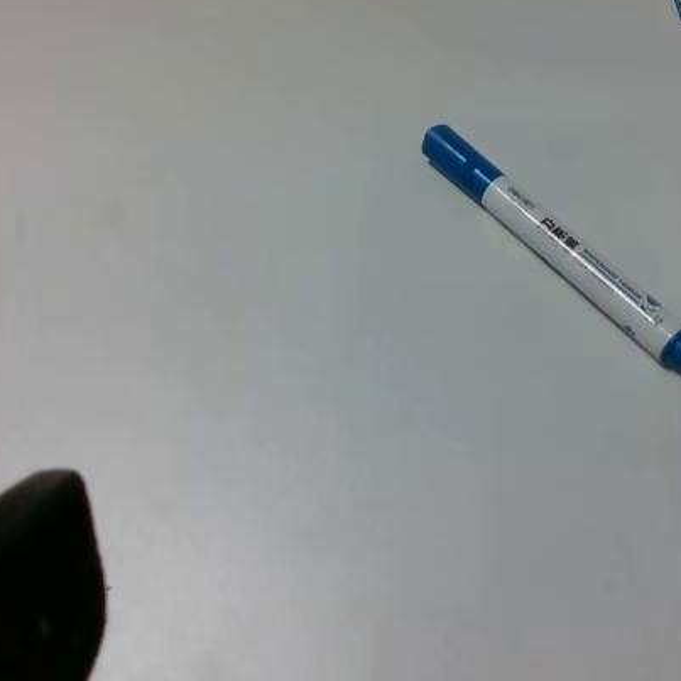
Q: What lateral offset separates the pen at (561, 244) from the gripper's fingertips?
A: right by 2.7 centimetres
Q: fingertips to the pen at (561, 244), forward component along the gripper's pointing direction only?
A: 25.6 centimetres
